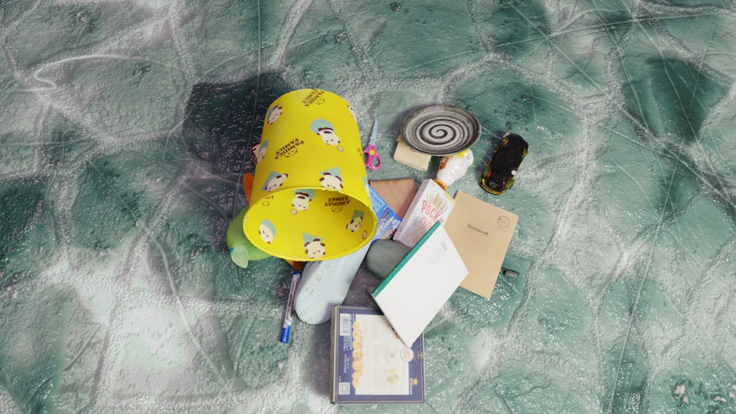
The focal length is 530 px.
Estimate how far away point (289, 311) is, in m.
1.060
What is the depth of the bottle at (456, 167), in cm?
117.3
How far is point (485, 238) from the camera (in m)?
1.134
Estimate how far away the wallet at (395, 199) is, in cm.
115.9
